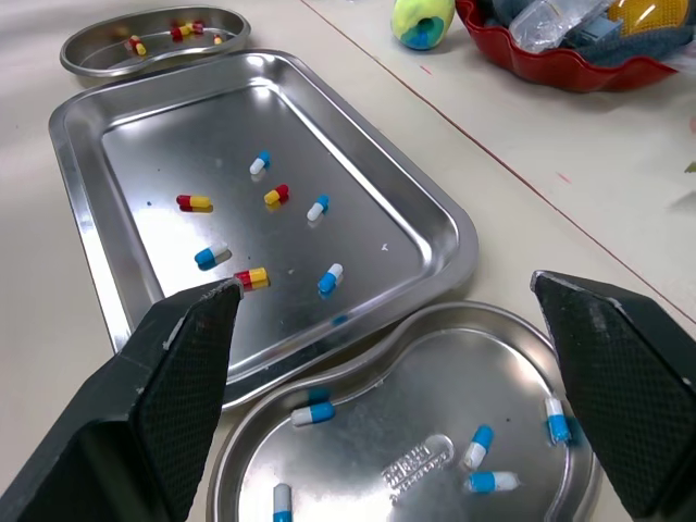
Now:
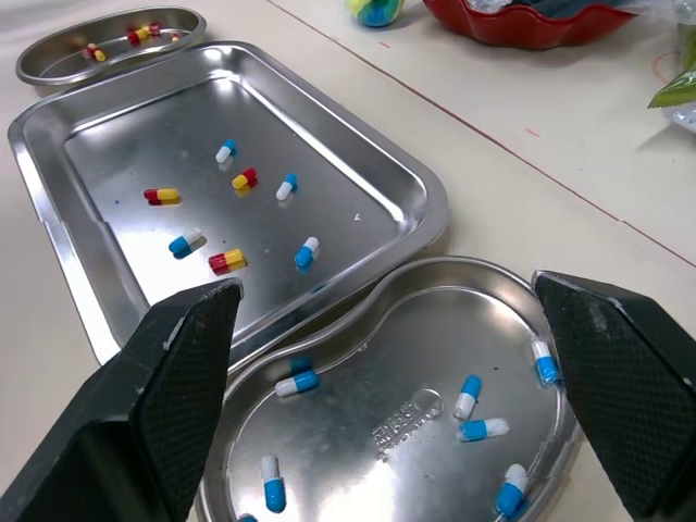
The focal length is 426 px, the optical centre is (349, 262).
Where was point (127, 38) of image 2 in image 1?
[170, 33]
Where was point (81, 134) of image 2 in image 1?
[118, 129]
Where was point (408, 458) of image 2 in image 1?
[416, 503]
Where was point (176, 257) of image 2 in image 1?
[201, 268]
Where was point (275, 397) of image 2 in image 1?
[290, 425]
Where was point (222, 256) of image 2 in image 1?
[247, 273]
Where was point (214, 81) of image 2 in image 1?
[253, 88]
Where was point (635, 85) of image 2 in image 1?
[671, 141]
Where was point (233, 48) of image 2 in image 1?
[275, 57]
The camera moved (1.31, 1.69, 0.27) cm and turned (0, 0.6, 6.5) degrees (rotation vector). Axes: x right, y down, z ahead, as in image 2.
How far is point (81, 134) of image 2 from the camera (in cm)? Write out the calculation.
Match in image 1: (118, 129)
Lens distortion: small
Without the rotation = (118, 129) rotated by (0, -0.6, -6.5) degrees = (99, 156)
Shift in y = 156 - 134 = 22 px
Pixels from centre = 156 - 262 = -106 px
Depth = (focal length * move down - pixels from centre * move ahead) / shift = (426 * 1.69 - (-106) * 0.27) / 22 = (719.94 - (-28.62)) / 22 = 748.56 / 22 = 34.0 cm
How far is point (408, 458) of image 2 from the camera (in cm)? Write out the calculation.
Match in image 1: (416, 503)
Lens distortion: small
Without the rotation = (416, 503) rotated by (0, -0.6, -6.5) degrees = (438, 494)
Shift in y = 494 - 458 = 36 px
Pixels from centre = 494 - 262 = 232 px
Depth = (focal length * move down - pixels from centre * move ahead) / shift = (426 * 1.69 - 232 * 0.27) / 36 = (719.94 - 62.64) / 36 = 657.3 / 36 = 18.3 cm
